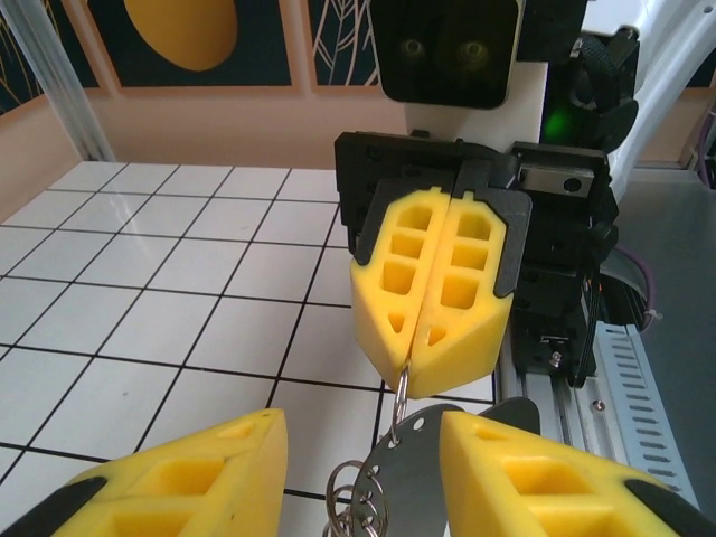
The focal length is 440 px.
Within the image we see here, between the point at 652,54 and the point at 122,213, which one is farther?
the point at 122,213

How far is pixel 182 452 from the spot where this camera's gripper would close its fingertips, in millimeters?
37

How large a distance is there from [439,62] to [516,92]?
3.0cm

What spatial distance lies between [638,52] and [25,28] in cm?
84.6

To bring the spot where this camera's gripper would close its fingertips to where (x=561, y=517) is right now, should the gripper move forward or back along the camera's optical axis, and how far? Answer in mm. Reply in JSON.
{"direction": "back", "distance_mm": 35}

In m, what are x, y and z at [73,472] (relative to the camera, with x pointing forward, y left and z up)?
(0.363, 0.234, -0.167)

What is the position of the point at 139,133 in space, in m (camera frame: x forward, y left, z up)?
(0.808, 0.398, 0.252)

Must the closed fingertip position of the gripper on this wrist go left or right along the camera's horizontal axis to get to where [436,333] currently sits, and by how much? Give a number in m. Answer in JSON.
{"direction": "right", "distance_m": 0.022}

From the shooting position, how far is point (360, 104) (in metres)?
0.70

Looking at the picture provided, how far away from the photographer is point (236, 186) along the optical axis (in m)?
0.69

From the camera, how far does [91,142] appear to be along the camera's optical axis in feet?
2.69

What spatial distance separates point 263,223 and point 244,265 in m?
0.09

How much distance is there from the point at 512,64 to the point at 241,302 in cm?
42.0

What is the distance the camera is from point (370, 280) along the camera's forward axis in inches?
5.31

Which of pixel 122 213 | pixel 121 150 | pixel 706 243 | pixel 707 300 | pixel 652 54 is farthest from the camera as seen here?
pixel 121 150

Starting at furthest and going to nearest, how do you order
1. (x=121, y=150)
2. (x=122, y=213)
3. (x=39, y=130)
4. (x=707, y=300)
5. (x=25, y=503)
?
(x=121, y=150)
(x=39, y=130)
(x=122, y=213)
(x=707, y=300)
(x=25, y=503)

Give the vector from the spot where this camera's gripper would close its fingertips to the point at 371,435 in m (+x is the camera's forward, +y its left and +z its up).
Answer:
(0.278, -0.012, -0.104)

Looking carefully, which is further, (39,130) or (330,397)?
(39,130)

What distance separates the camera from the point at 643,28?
0.861 feet

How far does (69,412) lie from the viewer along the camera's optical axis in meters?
0.41

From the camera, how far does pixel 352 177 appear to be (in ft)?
0.59

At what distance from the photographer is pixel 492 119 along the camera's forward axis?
15.9 cm

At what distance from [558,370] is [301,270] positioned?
0.30 metres

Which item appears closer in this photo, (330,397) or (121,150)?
(330,397)

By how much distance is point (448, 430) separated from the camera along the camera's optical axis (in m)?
0.09

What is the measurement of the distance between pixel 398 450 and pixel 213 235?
52.2 cm

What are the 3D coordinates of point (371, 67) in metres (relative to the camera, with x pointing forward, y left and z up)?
(0.660, -0.024, 0.305)
